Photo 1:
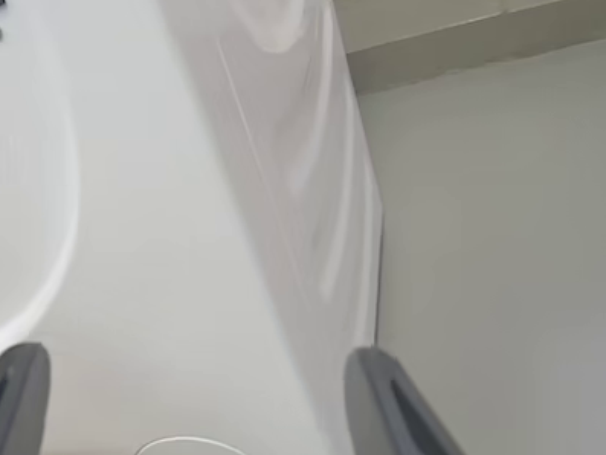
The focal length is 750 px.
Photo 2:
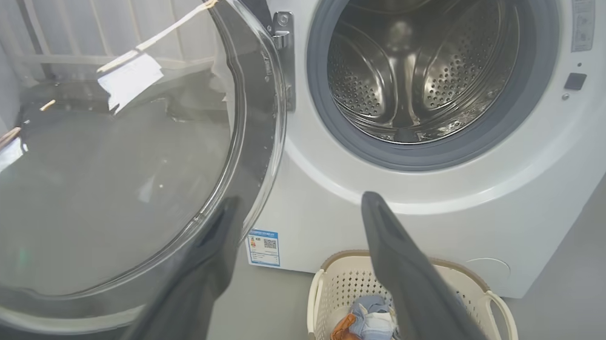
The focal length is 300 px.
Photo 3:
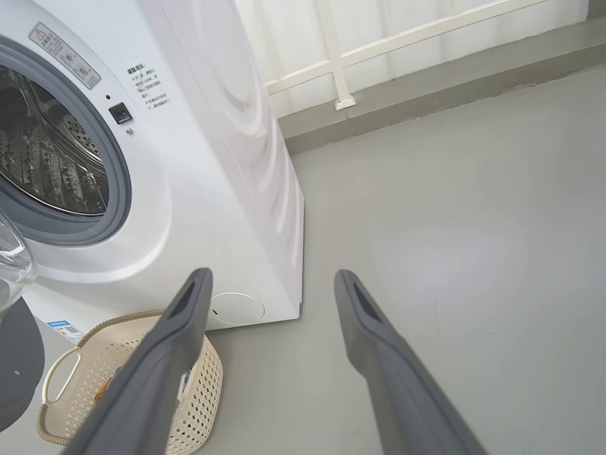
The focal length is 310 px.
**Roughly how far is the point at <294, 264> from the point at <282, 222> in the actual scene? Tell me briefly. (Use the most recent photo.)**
Approximately 9.1 cm.

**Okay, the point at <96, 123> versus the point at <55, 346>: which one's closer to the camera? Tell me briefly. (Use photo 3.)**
Going with the point at <96, 123>.

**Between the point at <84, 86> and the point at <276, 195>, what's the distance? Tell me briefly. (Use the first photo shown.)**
I'd say 14.9 cm.

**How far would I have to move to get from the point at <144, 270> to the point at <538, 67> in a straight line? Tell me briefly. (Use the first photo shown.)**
About 80.0 cm.

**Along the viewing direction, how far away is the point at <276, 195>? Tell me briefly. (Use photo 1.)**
The point at <276, 195> sits about 46.7 cm away.

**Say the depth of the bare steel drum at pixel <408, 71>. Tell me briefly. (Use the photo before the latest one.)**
Around 43.3 cm.

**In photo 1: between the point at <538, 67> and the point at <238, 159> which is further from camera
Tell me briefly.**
The more distant is the point at <538, 67>.

